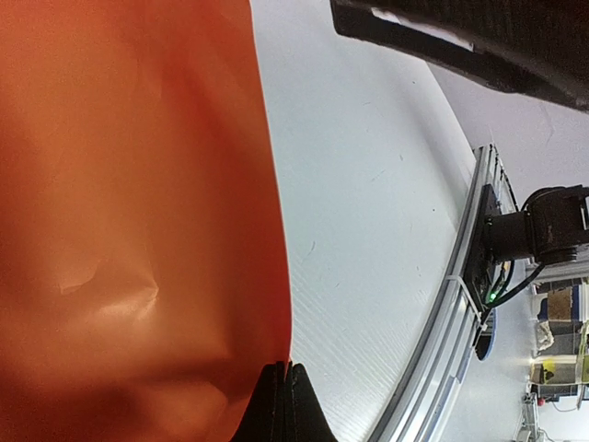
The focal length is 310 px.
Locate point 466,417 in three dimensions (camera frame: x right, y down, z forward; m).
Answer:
(0.219, 0.247, 0.284)

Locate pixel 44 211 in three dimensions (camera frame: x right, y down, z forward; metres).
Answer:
(-0.112, -0.002, 0.115)

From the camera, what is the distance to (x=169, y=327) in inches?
5.50

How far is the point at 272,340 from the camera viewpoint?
0.165 meters

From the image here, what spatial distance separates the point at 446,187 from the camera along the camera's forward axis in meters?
0.346

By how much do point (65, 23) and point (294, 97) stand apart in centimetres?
16.2

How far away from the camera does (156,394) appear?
12.9cm

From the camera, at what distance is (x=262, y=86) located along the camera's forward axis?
201 mm

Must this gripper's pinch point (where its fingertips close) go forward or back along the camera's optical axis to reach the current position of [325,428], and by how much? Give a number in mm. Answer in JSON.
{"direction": "back", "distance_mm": 35}

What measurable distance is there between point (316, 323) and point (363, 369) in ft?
0.201

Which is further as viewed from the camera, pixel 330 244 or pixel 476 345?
pixel 476 345

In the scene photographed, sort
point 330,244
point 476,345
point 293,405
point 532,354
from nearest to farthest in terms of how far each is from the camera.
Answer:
1. point 293,405
2. point 330,244
3. point 476,345
4. point 532,354

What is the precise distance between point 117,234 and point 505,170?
1.894 ft

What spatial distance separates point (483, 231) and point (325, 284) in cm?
27.2

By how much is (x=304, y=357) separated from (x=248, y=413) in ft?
0.411

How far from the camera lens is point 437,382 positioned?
24.7 centimetres

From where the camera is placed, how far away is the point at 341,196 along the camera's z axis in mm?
226

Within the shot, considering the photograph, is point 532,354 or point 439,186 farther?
point 532,354

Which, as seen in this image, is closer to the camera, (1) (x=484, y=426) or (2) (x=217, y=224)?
(2) (x=217, y=224)

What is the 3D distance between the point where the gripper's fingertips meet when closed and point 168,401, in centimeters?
8.1

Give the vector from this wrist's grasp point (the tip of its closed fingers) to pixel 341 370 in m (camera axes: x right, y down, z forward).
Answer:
(0.038, 0.055, 0.102)

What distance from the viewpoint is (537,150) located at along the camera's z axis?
401 mm

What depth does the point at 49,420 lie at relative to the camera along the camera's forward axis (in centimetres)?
9.5

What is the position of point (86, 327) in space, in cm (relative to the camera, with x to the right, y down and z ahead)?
(-9.3, 5.2, 11.8)

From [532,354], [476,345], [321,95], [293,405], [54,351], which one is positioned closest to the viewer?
[293,405]

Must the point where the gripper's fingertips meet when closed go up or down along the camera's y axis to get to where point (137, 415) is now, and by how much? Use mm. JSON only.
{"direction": "down", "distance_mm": 47}

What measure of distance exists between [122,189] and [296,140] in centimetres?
11.9
